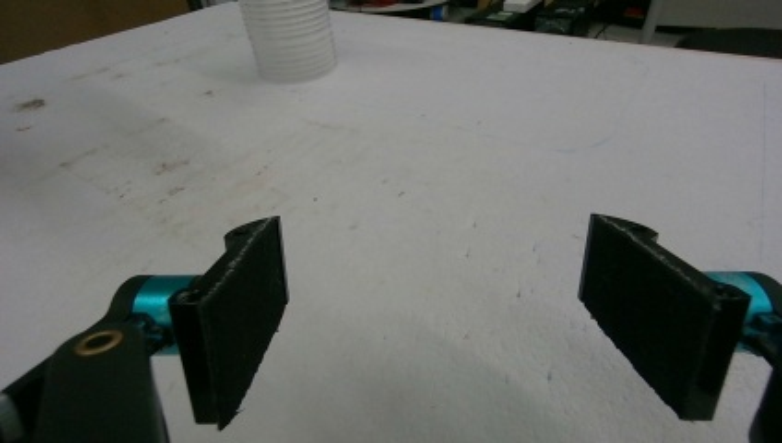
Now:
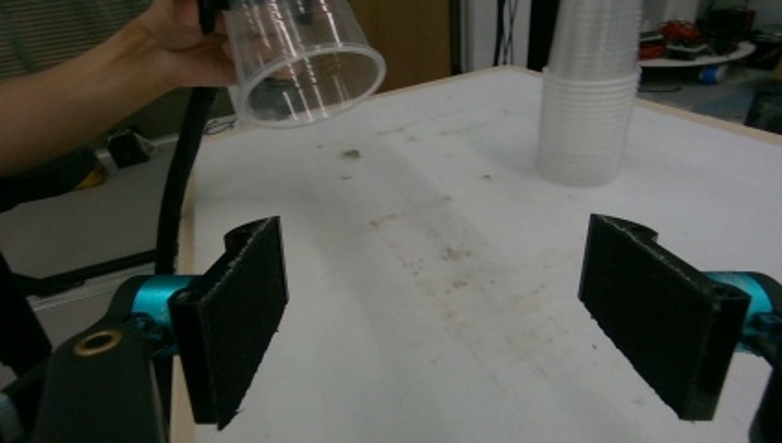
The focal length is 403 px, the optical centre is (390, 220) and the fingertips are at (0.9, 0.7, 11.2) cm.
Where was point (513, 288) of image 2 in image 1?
[236, 177]
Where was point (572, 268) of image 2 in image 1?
[293, 144]
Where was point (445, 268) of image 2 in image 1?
[159, 181]
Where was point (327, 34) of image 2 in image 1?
out of view
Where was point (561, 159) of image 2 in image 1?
[278, 63]
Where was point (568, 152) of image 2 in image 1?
[283, 56]
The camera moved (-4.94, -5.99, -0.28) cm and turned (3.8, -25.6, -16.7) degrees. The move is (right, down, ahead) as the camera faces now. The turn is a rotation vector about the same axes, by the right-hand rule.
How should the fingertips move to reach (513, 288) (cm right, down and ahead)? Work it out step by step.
In image 1: (236, 177)
Lens distortion: small
Without the rotation = (236, 177) rotated by (-3.8, 25.6, 16.7) degrees = (435, 191)
Disparity in y = 191 − 288 = -97 px
Pixels from centre = 191 − 220 = -29 px
Depth = (focal length × move down − pixels from centre × move ahead) ÷ disparity = (403 × (-5.99) − (-29) × (-0.28)) ÷ (-97) = (-2413.97 − 8.12) ÷ (-97) = -2422.09 ÷ (-97) = 25.0 cm
Right of the camera = (x − centre x) × depth ÷ focal length = (513 − 390) × 25.0 ÷ 403 = 7.6 cm
Down from the camera = (y − centre y) × depth ÷ focal length = (288 − 220) × 25.0 ÷ 403 = 4.2 cm
Offset = (right, down, depth) − fingertips = (7.6, 4.2, 25.0) − (0.9, 0.7, 11.2) = (6.7, 3.5, 13.8) cm
Between the fingers? no
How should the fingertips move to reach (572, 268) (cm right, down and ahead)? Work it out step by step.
In image 1: (293, 144)
Lens distortion: small
Without the rotation = (293, 144) rotated by (-3.8, 25.6, 16.7) degrees = (496, 173)
Disparity in y = 173 − 268 = -95 px
Pixels from centre = 173 − 220 = -47 px
Depth = (focal length × move down − pixels from centre × move ahead) ÷ disparity = (403 × (-5.99) − (-47) × (-0.28)) ÷ (-95) = (-2413.97 − 13.16) ÷ (-95) = -2427.13 ÷ (-95) = 25.5 cm
Right of the camera = (x − centre x) × depth ÷ focal length = (572 − 390) × 25.5 ÷ 403 = 11.5 cm
Down from the camera = (y − centre y) × depth ÷ focal length = (268 − 220) × 25.5 ÷ 403 = 3.0 cm
Offset = (right, down, depth) − fingertips = (11.5, 3.0, 25.5) − (0.9, 0.7, 11.2) = (10.6, 2.3, 14.3) cm
Between the fingers? no
